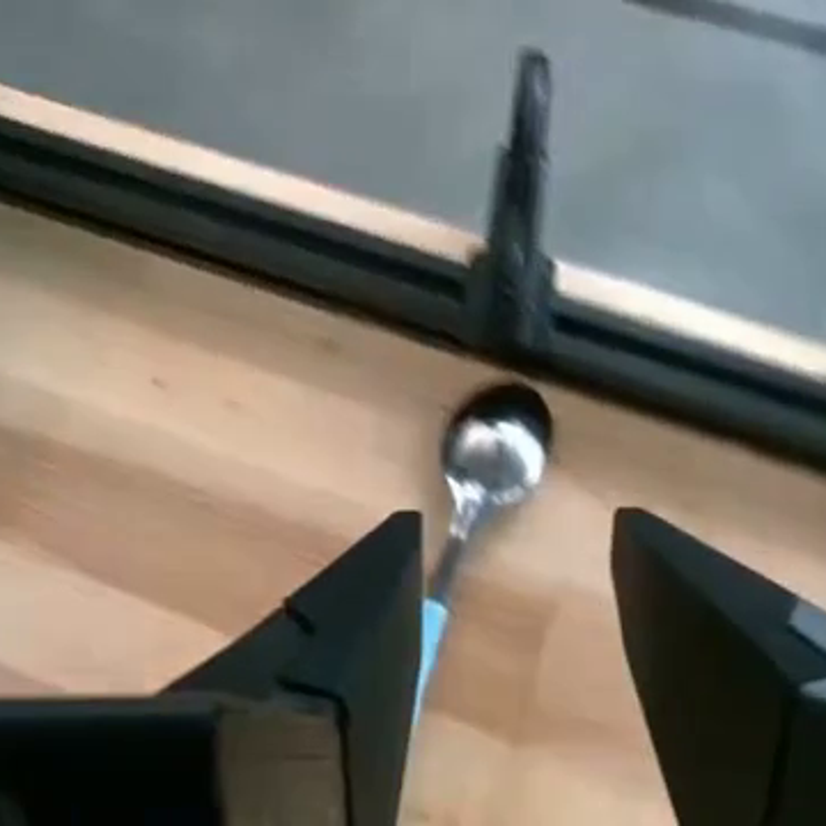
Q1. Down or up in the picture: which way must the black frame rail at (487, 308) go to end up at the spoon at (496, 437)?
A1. down

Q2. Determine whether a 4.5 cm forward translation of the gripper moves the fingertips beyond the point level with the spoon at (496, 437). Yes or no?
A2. No

